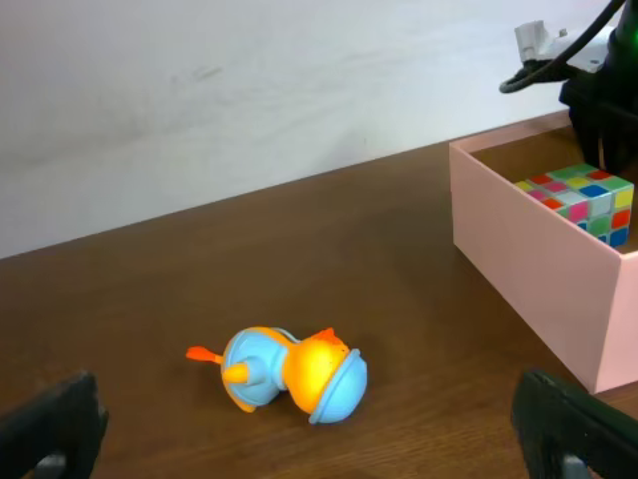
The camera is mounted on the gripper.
Distance the end effector must still advance to draw level with the blue-orange duck toy @ (271, 363)? Report lengths in inches.
Roughly 5.6 inches.

Along the approach direction, how far is the multicoloured plastic puzzle cube @ (578, 190) past the fingertips? Report lengths in inches.
Roughly 10.0 inches.

Which way is the multicoloured plastic puzzle cube @ (578, 190), left or right of the gripper jaws?
Right.

For alignment with the blue-orange duck toy @ (271, 363), would you move the gripper left or right?
Left.

